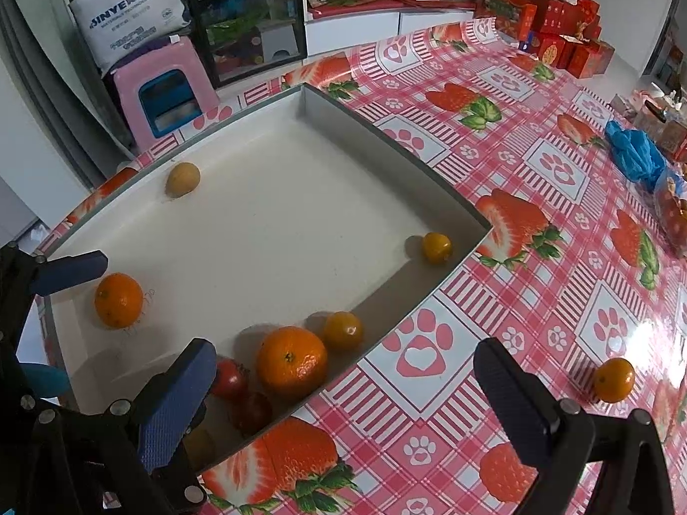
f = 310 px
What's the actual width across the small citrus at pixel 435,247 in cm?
2.2 cm
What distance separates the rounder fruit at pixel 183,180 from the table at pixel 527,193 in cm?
30.0 cm
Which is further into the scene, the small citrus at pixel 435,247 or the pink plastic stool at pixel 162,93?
The pink plastic stool
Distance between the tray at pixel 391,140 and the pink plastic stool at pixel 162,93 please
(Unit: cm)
97.4 cm
